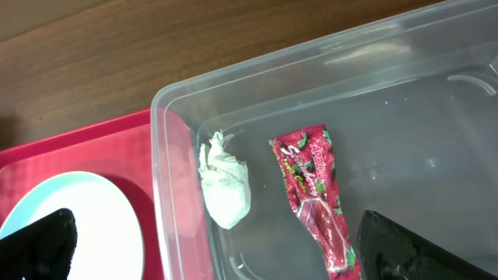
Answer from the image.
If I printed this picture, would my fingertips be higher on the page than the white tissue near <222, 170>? No
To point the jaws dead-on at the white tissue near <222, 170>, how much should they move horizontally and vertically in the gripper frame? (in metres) Right 0.004 meters, down 0.089 meters
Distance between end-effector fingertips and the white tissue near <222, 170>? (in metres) About 0.180 meters
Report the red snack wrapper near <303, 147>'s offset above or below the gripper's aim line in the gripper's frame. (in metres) Down 0.073 meters
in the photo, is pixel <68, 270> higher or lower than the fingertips Lower
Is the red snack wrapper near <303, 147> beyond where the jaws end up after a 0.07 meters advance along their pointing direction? Yes
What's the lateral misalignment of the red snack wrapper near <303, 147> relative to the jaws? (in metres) Right 0.082 meters
